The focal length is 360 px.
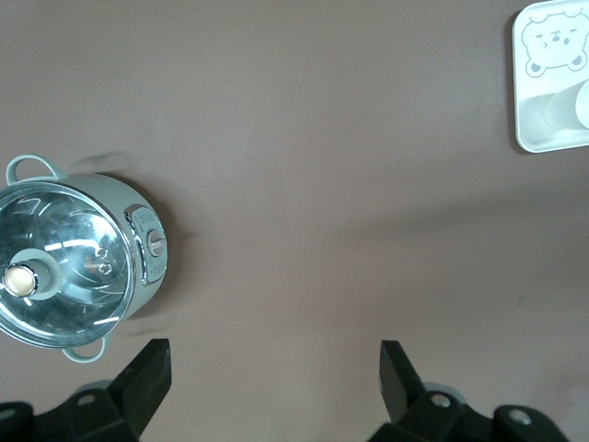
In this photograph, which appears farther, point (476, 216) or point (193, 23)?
point (476, 216)

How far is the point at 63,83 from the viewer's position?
1.896 ft

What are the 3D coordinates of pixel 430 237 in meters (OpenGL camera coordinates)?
(0.227, -0.021, -0.607)

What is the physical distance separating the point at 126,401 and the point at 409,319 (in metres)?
0.588

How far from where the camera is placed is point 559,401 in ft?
2.143

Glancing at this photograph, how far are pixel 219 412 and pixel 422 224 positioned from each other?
51.4 cm

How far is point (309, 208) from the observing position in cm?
60.4

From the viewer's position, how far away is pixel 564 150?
57.8 centimetres

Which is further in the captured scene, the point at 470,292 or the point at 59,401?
the point at 59,401

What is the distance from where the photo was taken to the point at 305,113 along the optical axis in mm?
577

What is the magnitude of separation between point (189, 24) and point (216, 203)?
0.940 ft

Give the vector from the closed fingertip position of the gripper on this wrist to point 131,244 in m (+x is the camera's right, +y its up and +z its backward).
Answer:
(-0.219, 0.035, -0.325)

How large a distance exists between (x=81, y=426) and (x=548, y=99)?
2.300 feet

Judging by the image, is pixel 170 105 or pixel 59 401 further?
pixel 59 401

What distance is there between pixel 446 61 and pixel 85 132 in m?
0.600

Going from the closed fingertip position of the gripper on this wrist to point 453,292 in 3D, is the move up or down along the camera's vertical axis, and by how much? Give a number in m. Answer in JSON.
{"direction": "down", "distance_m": 0.056}

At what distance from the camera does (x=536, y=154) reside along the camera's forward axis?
0.580 meters

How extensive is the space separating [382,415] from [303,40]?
0.677 meters

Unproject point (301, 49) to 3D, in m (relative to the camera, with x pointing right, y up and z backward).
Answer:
(0.006, 0.277, -0.560)

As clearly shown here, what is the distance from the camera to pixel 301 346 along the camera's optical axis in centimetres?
64.8

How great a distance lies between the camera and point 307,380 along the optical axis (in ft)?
2.164

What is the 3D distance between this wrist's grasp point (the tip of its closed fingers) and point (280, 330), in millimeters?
497

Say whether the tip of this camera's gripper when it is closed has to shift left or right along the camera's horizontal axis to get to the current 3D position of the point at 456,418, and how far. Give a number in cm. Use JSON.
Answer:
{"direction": "right", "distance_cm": 5.4}

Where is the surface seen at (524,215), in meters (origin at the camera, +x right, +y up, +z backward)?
(0.383, 0.017, -0.597)

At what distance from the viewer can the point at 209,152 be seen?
592 mm
